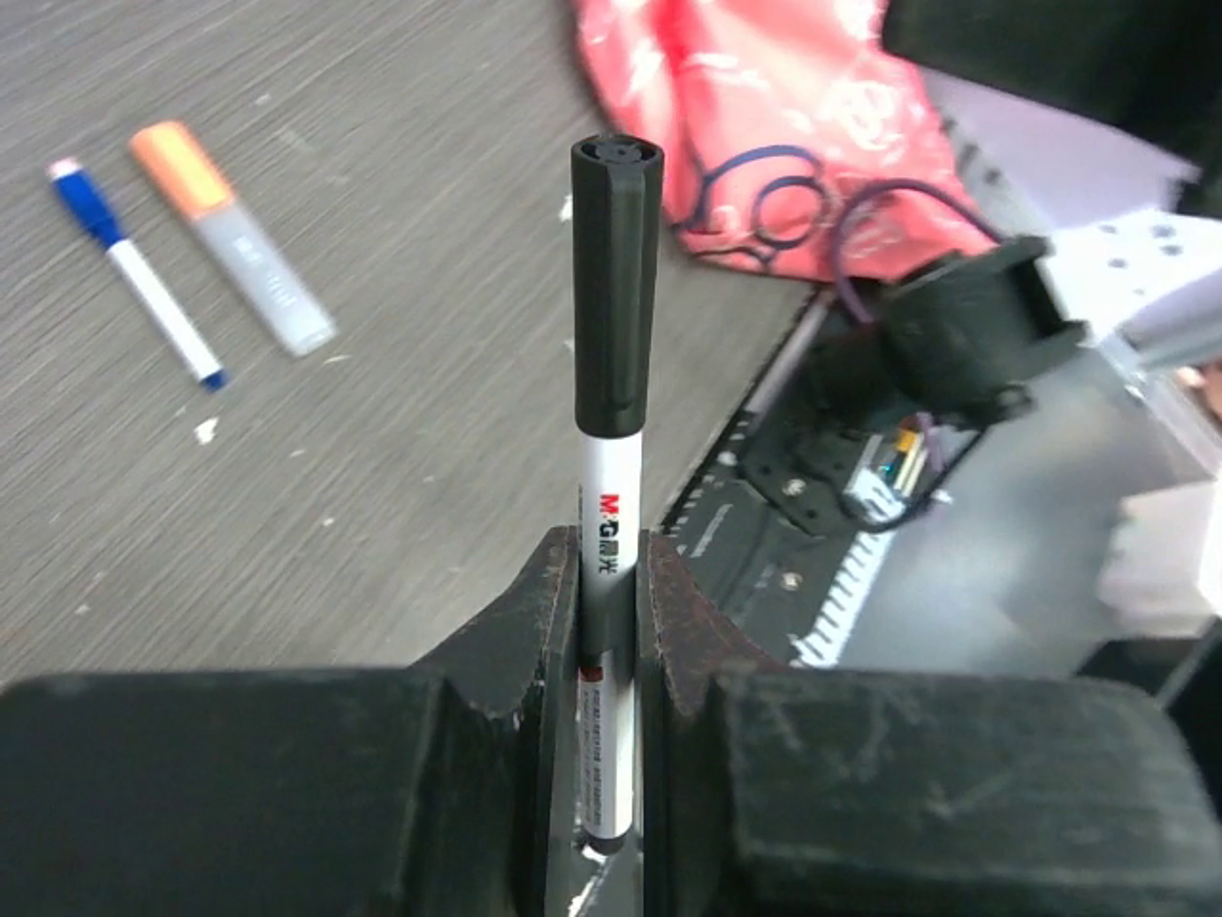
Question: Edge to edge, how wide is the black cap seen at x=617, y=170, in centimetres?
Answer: About 1.1 centimetres.

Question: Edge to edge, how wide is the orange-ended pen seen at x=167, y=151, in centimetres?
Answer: About 2.4 centimetres.

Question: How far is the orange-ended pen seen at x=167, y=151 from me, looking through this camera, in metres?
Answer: About 0.322 metres.

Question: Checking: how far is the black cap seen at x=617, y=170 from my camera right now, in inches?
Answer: About 3.7 inches.

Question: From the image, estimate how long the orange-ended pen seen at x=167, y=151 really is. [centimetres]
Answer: About 11.6 centimetres.

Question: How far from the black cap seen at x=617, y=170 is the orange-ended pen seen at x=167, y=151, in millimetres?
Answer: About 316 millimetres.

